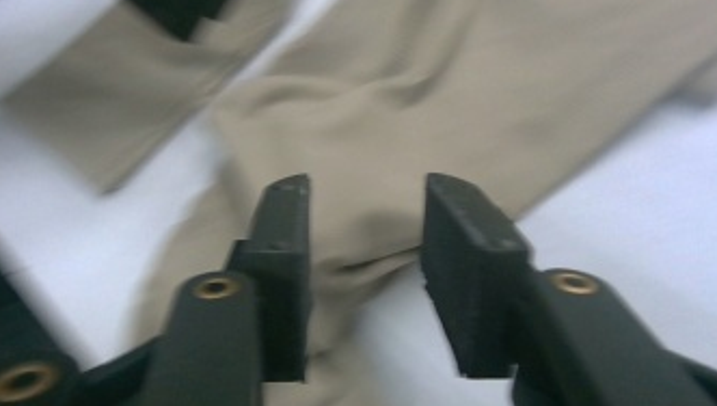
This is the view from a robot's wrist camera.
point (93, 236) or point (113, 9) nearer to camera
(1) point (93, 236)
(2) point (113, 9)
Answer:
1
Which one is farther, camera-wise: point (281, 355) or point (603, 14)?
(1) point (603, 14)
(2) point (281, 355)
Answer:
1
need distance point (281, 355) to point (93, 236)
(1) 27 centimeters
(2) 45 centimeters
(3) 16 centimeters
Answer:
3
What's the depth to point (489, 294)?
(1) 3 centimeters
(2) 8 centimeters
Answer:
2
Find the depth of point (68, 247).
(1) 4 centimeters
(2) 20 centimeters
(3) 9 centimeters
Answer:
2
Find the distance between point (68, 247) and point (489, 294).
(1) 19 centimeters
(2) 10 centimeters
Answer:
1
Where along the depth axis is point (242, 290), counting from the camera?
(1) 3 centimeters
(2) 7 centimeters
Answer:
2
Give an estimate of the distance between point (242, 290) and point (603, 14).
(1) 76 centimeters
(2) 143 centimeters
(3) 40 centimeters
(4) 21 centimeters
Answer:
4
